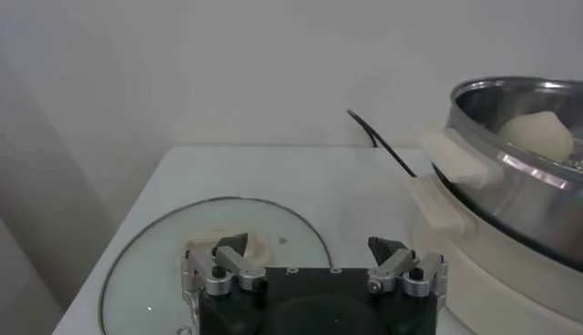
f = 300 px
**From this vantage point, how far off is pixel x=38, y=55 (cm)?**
53 cm

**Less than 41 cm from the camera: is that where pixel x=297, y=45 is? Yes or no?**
no

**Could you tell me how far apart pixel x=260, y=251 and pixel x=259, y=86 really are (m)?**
0.34 m

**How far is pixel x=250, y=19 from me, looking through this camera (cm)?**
52 cm

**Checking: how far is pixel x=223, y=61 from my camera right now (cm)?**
56 cm

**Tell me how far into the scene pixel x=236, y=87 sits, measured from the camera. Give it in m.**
0.59 m

